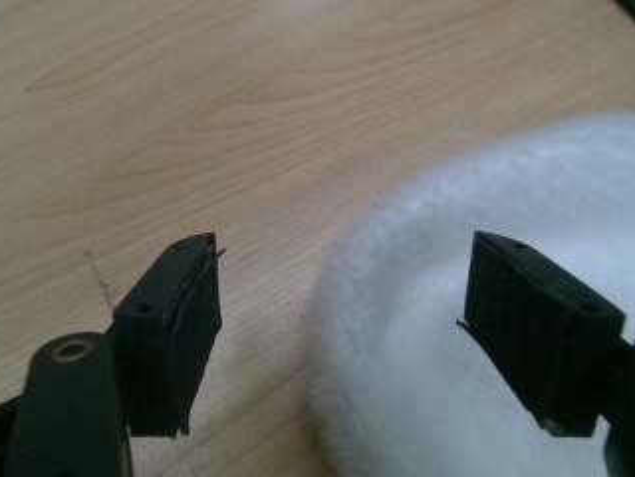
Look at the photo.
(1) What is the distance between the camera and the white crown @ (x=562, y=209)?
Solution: Close to 0.178m.
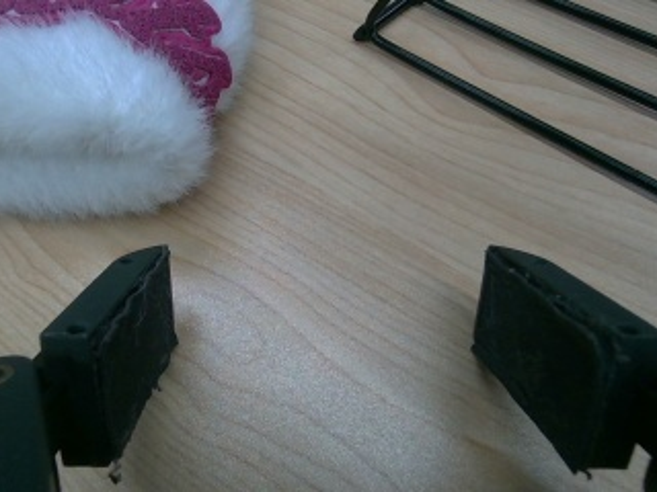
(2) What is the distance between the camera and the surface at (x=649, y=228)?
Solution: Close to 0.126m.
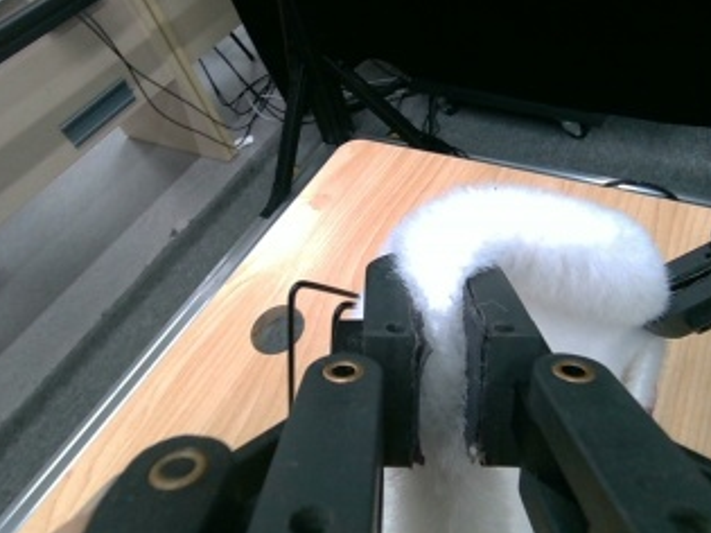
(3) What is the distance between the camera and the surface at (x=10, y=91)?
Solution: Close to 1.117m.
